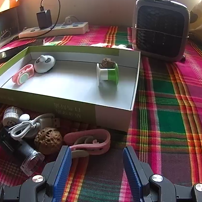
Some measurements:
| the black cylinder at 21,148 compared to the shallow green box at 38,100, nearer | The black cylinder. |
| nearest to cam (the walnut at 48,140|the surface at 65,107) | The walnut at 48,140. |
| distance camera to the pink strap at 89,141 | 15 cm. |
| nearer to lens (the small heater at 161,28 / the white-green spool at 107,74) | The white-green spool. |
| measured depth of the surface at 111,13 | 51 cm. |
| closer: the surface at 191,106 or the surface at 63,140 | The surface at 63,140. |
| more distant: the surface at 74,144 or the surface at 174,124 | The surface at 174,124. |
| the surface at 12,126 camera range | 16 cm. |
